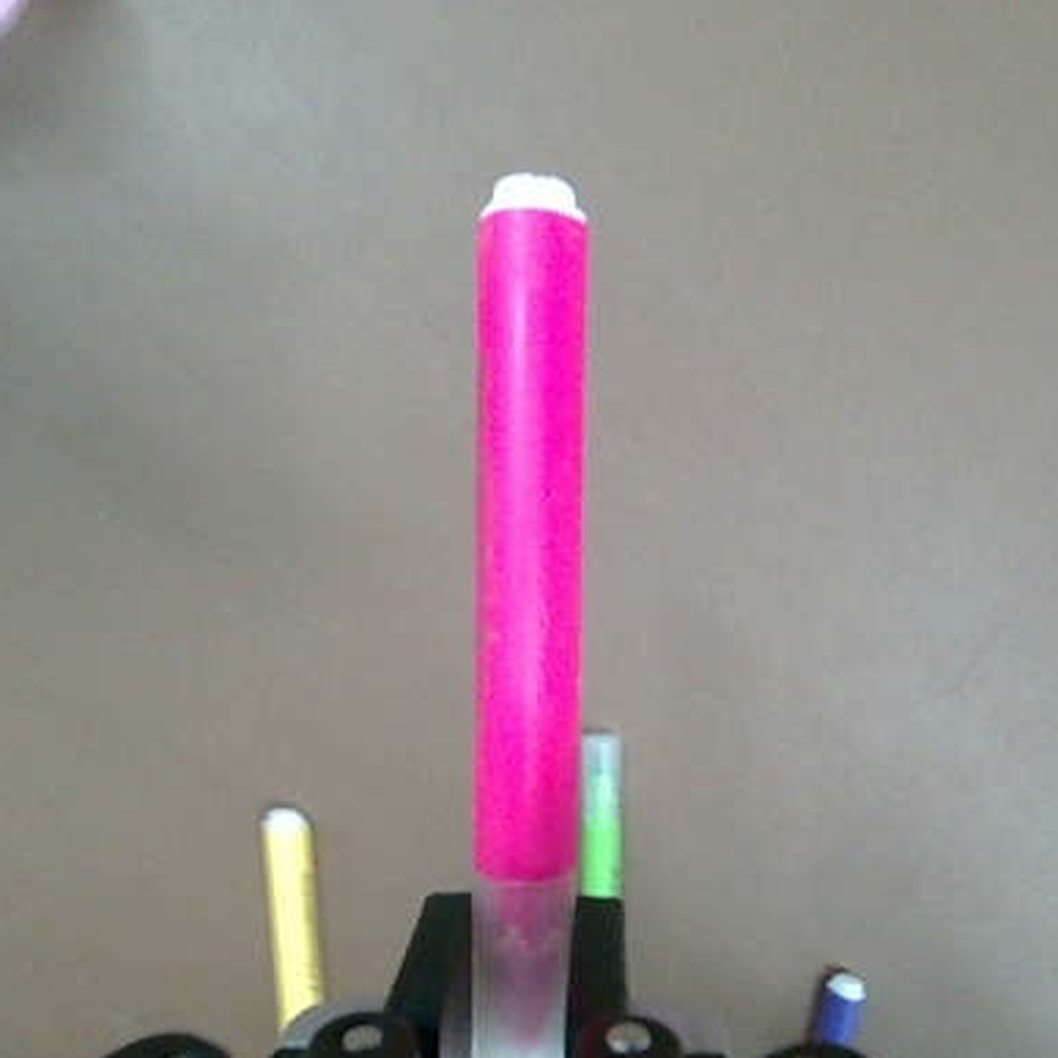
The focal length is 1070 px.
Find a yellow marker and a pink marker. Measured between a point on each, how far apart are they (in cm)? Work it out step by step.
Yellow marker: pixel (291, 878), depth ≈ 43.1 cm
Pink marker: pixel (530, 231), depth ≈ 12.4 cm
Gap in the image plane ≈ 19.3 cm
Depth gap = 43.1 − 12.4 = 30.7 cm
Straight-line distance = √(gap in the image plane² + depth gap²) = √(19.3² + 30.7²) = 36.3 cm
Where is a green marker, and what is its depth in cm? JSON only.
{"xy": [601, 746], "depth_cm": 42.9}
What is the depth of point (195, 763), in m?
0.434
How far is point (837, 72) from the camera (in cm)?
40.9
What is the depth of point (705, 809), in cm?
44.1
